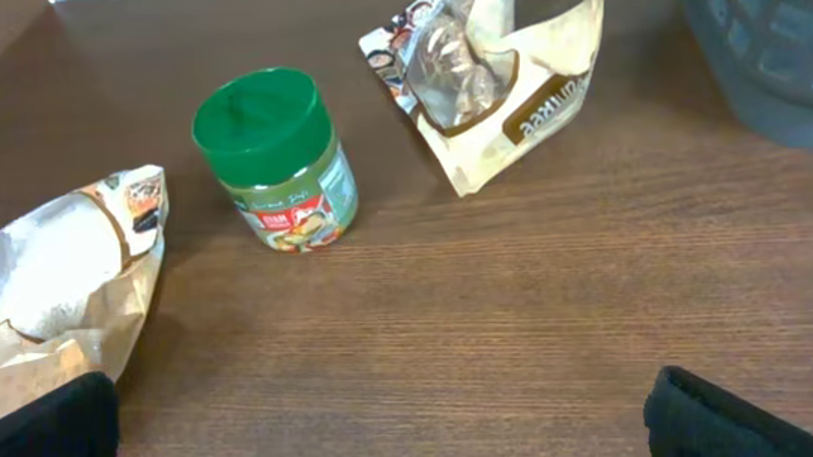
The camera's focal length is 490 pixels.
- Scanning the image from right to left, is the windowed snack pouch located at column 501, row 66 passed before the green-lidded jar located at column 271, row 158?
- yes
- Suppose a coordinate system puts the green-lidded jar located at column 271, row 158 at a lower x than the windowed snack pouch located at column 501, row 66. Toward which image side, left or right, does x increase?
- right
